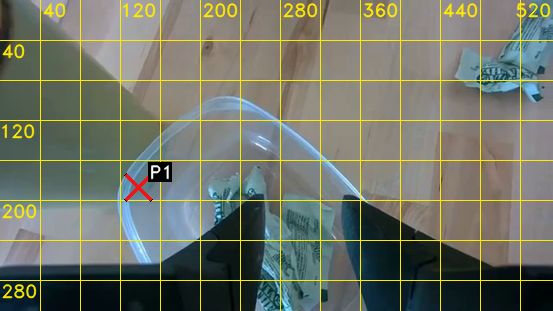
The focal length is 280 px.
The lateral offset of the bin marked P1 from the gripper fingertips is 8.9 cm left.
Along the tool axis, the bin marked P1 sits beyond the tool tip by 4.5 cm.
